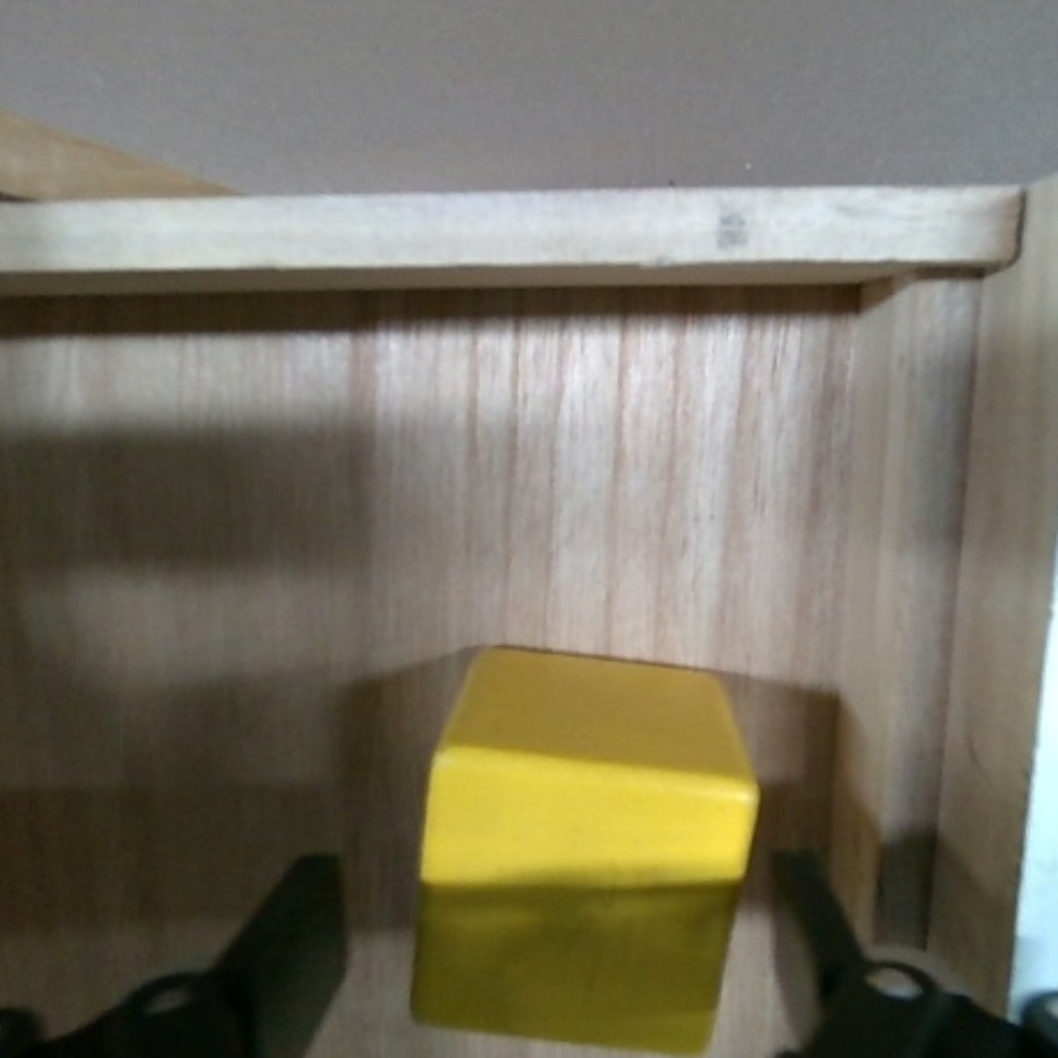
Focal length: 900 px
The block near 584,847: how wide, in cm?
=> 5.1 centimeters
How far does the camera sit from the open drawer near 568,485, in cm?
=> 17.3 centimeters
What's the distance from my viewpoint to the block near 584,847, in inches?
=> 5.4 inches
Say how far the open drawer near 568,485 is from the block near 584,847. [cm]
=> 6.9 centimeters
